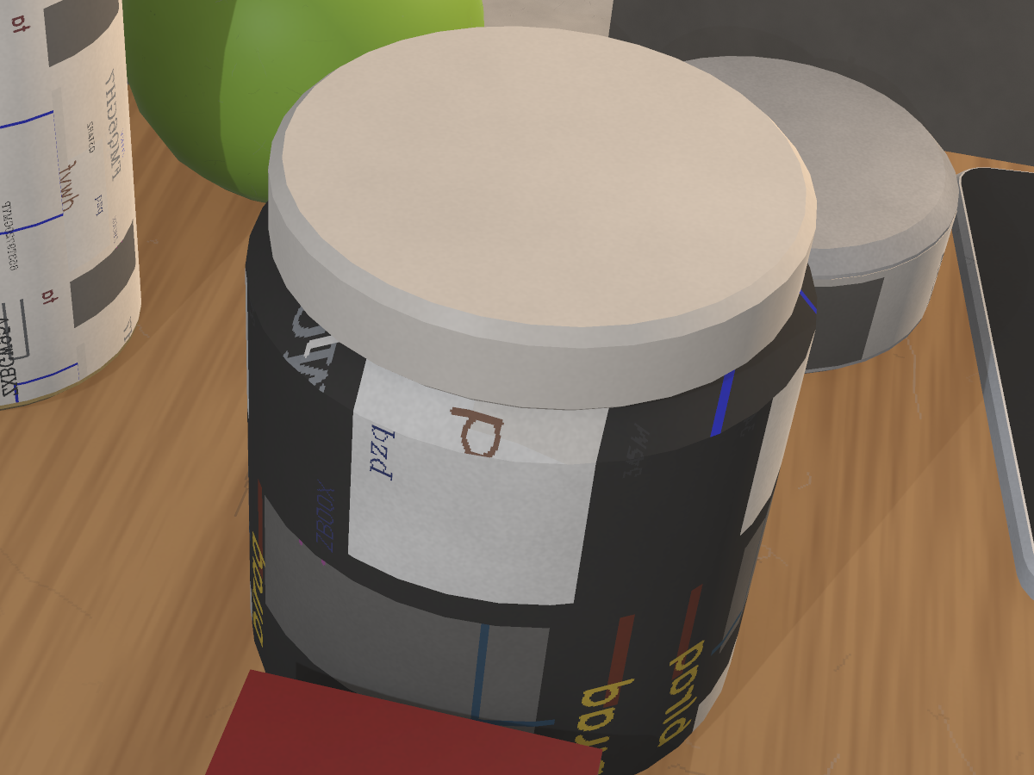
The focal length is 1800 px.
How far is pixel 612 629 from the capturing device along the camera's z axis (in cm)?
27.5

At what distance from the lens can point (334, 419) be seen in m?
0.257

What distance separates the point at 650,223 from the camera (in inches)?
10.19

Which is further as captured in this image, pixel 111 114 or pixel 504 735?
pixel 111 114

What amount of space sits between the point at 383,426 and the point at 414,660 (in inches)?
1.84

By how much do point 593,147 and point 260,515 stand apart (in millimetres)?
81

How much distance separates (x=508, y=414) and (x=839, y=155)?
18.1cm

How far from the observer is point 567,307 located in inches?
9.55

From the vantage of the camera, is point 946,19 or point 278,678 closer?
point 278,678

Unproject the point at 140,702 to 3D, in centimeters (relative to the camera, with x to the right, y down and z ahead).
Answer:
(-6.6, 5.5, 31.7)

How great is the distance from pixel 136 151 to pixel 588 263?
222 millimetres

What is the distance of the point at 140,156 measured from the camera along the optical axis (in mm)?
441

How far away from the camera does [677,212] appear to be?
0.262 metres

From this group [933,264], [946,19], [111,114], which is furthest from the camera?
[946,19]

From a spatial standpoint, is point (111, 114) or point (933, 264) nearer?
point (111, 114)

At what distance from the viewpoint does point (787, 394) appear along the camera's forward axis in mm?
269

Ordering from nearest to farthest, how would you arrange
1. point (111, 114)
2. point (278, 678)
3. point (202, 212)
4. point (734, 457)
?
point (734, 457)
point (278, 678)
point (111, 114)
point (202, 212)

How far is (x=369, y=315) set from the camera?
246mm

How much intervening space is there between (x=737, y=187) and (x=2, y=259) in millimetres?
149

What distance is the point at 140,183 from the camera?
43.3cm

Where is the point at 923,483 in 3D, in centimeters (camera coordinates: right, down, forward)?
(8.5, 2.0, 37.7)

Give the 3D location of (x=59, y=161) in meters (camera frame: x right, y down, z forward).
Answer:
(-0.085, -0.042, 0.335)

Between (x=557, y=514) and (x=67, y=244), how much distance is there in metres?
0.139
